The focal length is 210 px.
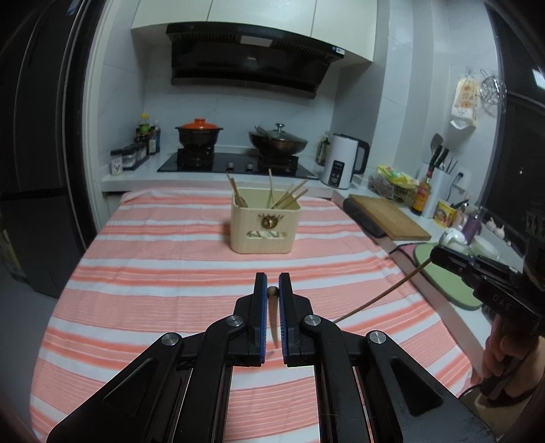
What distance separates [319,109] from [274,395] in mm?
1493

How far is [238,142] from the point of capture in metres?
1.28

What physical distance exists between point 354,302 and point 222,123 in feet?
4.00

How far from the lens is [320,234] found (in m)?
0.65

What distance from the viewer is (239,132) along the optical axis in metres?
1.24

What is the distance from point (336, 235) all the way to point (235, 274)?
36.0 centimetres

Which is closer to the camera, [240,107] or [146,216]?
[146,216]

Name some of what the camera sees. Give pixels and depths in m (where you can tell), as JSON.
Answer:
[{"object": "orange lid", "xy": [200, 125], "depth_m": 0.905}, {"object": "lidded dark wok", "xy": [278, 139], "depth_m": 0.923}, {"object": "pink-and-white striped cloth", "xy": [153, 272], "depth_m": 0.398}, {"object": "brown wooden chopstick", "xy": [273, 317]}]

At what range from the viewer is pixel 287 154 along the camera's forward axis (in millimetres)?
1020

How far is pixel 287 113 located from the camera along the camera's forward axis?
4.058 feet

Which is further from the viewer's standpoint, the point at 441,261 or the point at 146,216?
the point at 146,216

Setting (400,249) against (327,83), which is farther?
(327,83)

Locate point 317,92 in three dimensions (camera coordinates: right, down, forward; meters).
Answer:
(0.314, -0.893, 1.191)

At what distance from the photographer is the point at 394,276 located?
48.6 cm

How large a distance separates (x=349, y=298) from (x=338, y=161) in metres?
0.64

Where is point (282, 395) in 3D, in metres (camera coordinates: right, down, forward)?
(0.017, 0.245, 0.231)

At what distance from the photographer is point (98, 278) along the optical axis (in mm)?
335

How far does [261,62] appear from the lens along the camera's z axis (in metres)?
0.90
